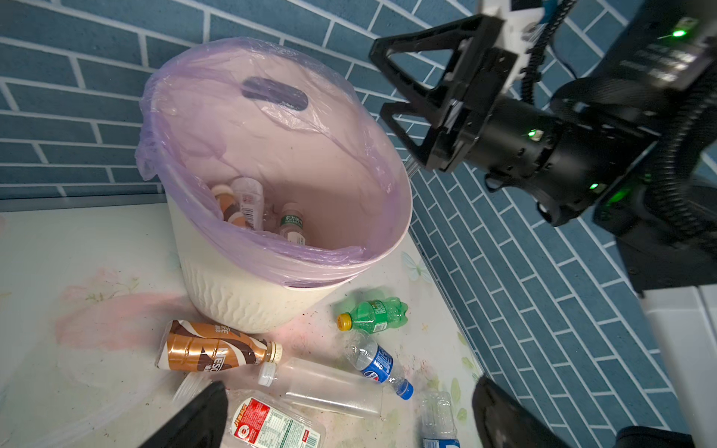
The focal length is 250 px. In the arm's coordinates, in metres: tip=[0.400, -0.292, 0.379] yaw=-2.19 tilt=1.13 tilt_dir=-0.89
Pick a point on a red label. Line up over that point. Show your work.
Red label: pixel (255, 414)
Spot straight below the gripper: (219, 421)
Error right in the picture ≈ 0.037 m
Error up in the picture ≈ 0.005 m
Picture right, in the arm's axes = (cos(yaw), sin(yaw)) = (cos(-2.19), sin(-2.19)) = (-0.580, -0.814)
Picture up, in the arm's axes = (-sin(yaw), cos(yaw)) = (0.814, -0.580)
Move = error right × picture right + error up × picture up = 0.037 × (-0.580, -0.814) + 0.005 × (0.814, -0.580) = (-0.017, -0.033) m
New position = tip + move = (0.400, -0.292) + (-0.017, -0.033) = (0.383, -0.325) m
Distance to move = √((-0.017)² + (-0.033)²) = 0.037 m
Lined up before moving (within 0.02 m)? 0.037 ≥ 0.02, so no
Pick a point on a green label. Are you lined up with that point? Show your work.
Green label: pixel (379, 308)
Spot straight below the gripper: (219, 421)
Error right in the picture ≈ 0.248 m
Error up in the picture ≈ 0.176 m
Picture right, in the arm's axes = (cos(yaw), sin(yaw)) = (cos(-2.19), sin(-2.19)) = (-0.580, -0.814)
Picture up, in the arm's axes = (-sin(yaw), cos(yaw)) = (0.814, -0.580)
Move = error right × picture right + error up × picture up = 0.248 × (-0.580, -0.814) + 0.176 × (0.814, -0.580) = (-0.001, -0.304) m
New position = tip + move = (0.400, -0.292) + (-0.001, -0.304) = (0.399, -0.596) m
Distance to move = √((-0.001)² + (-0.304)²) = 0.304 m
Lined up (within 0.02 m)? 0.304 ≥ 0.02, so no
